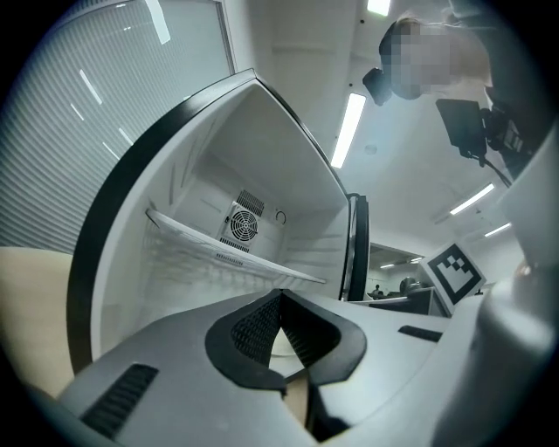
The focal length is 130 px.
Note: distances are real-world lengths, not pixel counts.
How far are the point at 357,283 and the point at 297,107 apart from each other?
2.47 metres

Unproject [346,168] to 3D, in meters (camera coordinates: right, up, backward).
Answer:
(1.245, 1.078, -2.248)

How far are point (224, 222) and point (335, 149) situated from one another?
2142mm

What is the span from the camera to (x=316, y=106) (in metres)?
1.59

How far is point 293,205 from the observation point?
43.3 cm

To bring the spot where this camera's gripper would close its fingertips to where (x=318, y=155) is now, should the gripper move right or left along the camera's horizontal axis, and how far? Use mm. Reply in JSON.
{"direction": "right", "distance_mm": 72}

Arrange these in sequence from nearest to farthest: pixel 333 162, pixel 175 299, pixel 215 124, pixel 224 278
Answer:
pixel 215 124
pixel 175 299
pixel 224 278
pixel 333 162

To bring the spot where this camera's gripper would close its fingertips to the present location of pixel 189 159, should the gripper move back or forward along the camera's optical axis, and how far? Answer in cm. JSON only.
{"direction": "forward", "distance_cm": 3.4}

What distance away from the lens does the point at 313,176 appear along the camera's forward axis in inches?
12.10

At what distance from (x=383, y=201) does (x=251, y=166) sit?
319.3 centimetres

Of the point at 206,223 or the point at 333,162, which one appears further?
the point at 333,162

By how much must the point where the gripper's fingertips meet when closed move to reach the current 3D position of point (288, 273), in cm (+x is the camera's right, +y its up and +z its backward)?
(0.6, -3.0, -10.9)

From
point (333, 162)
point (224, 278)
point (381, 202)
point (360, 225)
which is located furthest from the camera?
point (381, 202)

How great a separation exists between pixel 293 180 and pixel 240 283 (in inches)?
12.11

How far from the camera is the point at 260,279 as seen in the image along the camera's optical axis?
0.38 m

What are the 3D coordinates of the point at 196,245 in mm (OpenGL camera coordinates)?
(-186, -45, -264)

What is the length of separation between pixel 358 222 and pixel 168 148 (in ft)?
1.34

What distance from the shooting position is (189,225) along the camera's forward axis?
0.825 ft

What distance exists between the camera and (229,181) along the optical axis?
32.8cm

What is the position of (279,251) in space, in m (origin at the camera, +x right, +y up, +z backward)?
(-0.003, -0.089, -0.438)

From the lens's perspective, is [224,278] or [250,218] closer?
[224,278]

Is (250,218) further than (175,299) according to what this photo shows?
Yes

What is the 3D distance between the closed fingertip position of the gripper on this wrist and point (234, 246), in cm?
24.8

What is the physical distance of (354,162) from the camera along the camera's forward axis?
208.3 cm

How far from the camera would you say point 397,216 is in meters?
2.58

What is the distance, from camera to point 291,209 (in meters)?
0.46

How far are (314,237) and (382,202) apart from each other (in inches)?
119.89
